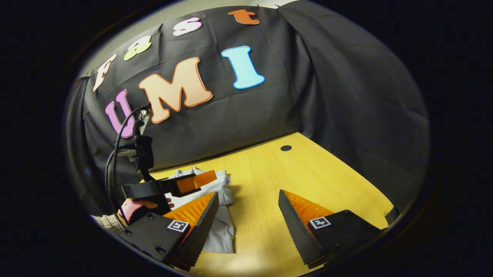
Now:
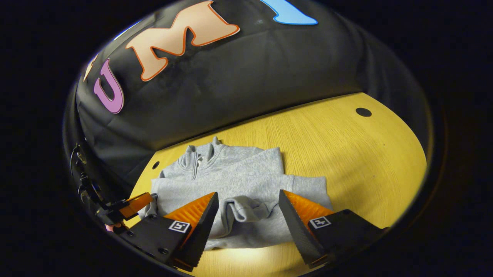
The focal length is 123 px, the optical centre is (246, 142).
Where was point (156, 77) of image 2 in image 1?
[161, 122]
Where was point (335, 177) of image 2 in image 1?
[252, 182]
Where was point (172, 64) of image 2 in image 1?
[172, 116]
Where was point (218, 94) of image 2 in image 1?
[198, 139]
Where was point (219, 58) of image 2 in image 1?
[200, 117]
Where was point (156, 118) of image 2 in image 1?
[157, 149]
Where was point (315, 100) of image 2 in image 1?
[258, 142]
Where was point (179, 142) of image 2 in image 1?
[169, 168]
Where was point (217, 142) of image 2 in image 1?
[196, 168]
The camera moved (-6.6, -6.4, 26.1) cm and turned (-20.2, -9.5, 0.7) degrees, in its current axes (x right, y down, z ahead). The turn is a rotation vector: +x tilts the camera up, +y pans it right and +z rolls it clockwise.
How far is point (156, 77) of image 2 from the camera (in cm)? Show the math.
In image 1: (161, 122)
Lens distortion: too large to triangulate
Depth ≈ 28.5 cm
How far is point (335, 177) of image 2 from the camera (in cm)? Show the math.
In image 1: (252, 182)
Lens distortion: too large to triangulate
Depth ≈ 17.2 cm
